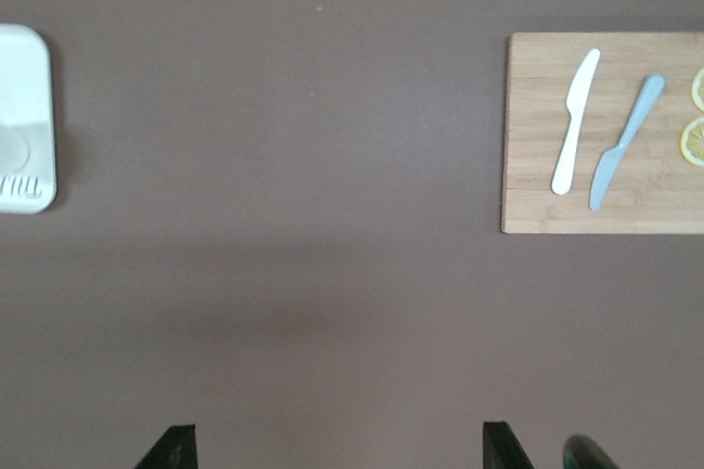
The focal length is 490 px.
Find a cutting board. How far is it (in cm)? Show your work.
Position in the image: (660, 194)
Opposite edges: (636, 33), (636, 232)
Span in the image = 232 - 33 = 199 px
Actual span ~ 24.0 cm
Depth = focal length * actual span / span in the image = 490 * 24.0 / 199 = 59.1 cm
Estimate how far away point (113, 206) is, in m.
0.616
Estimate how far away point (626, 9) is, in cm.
57.8
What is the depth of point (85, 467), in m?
0.674
